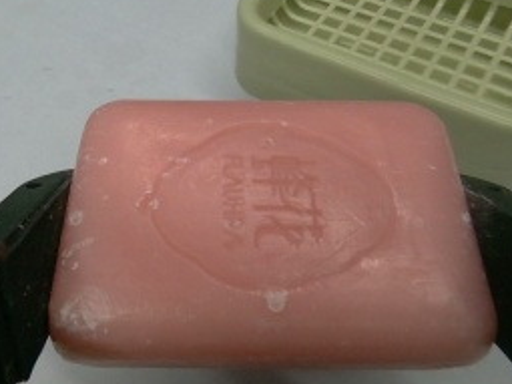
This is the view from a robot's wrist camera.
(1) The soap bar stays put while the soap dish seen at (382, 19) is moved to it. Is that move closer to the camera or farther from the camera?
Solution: closer
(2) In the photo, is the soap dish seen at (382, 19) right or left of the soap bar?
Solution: right
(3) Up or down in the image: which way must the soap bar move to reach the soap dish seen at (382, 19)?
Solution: up
